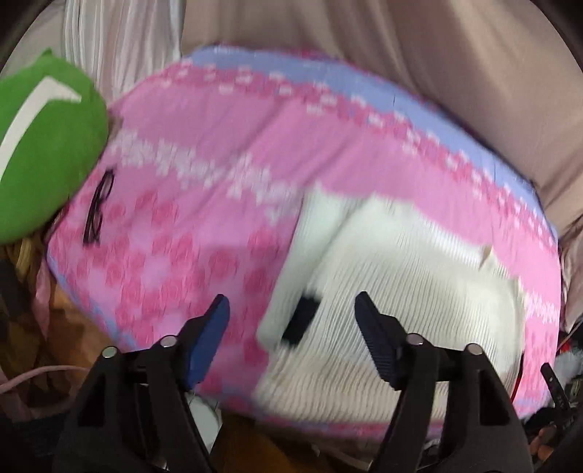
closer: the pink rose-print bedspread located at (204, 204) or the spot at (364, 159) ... The pink rose-print bedspread located at (204, 204).
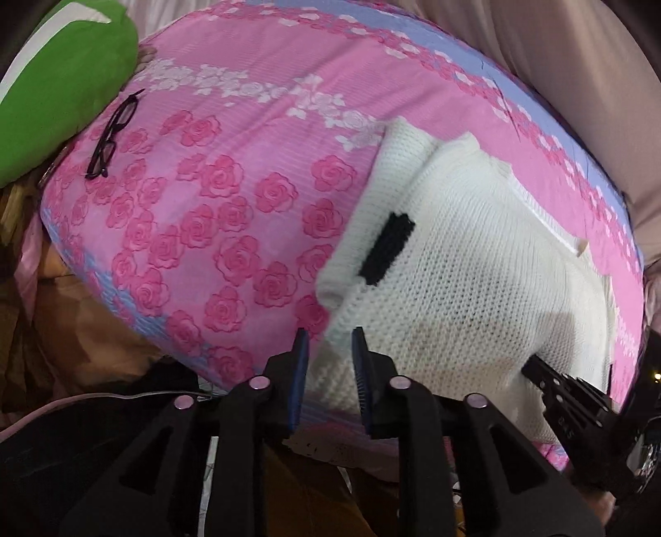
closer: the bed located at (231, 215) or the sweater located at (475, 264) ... The sweater.
